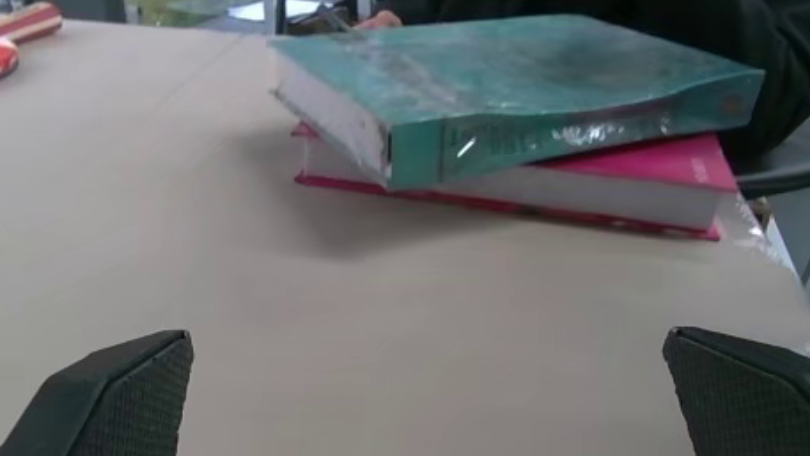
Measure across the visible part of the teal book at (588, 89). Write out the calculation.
True size ≈ 24.0 cm
Edges: (302, 118), (761, 73)
Size in the image = √((761 − 302)² + (118 − 73)²) = 461 px
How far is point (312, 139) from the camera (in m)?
0.354
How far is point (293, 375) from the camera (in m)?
0.243
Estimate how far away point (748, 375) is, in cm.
8.1
